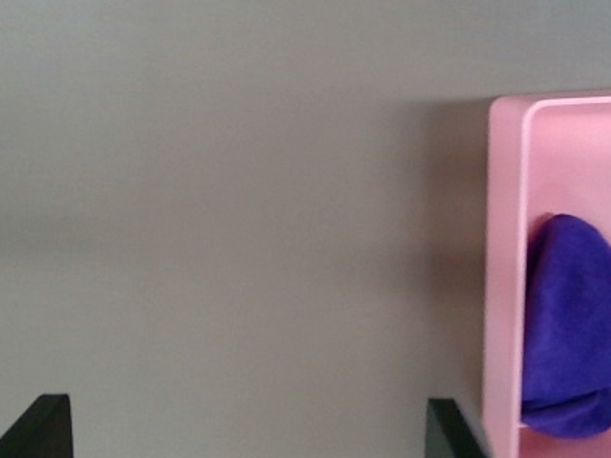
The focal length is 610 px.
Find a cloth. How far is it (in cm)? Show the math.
Pixel: (594, 337)
Edges: (592, 435), (599, 232)
Size in pixels = √((599 − 592)² + (435 − 232)²) = 203 px
Physical size ≈ 17.5 cm
Depth = focal length × physical size / size in pixels = 610 × 17.5 / 203 = 52.6 cm
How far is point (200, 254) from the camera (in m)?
0.503
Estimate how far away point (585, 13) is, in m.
0.454
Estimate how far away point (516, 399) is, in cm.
43.5
